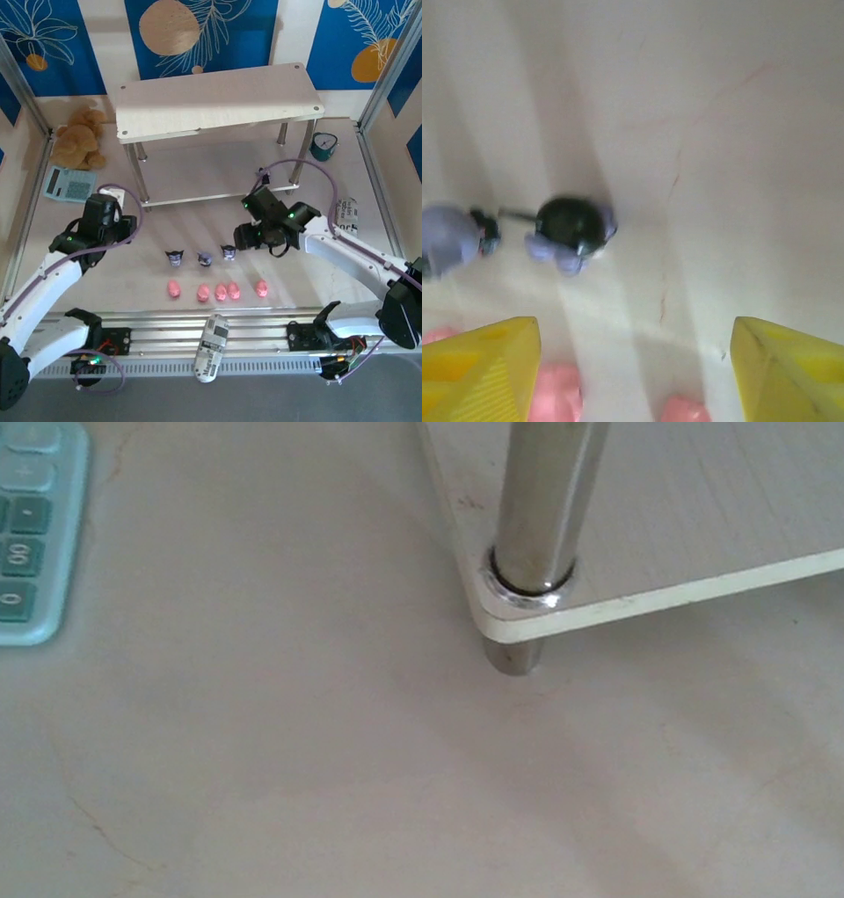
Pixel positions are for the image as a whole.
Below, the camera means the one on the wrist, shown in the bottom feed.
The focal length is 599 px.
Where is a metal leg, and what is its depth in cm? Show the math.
Position in the image: (551, 479)
Edge pixels: (504, 473), (592, 488)
Size in pixels = √((592 - 504)² + (488 - 473)²) = 89 px
Actual size ≈ 2.4 cm
Distance from the camera = focal length · actual size / size in pixels = 599 · 2.4 / 89 = 16.2 cm
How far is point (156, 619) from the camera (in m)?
0.260
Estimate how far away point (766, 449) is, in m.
0.208
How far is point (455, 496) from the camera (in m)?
0.202
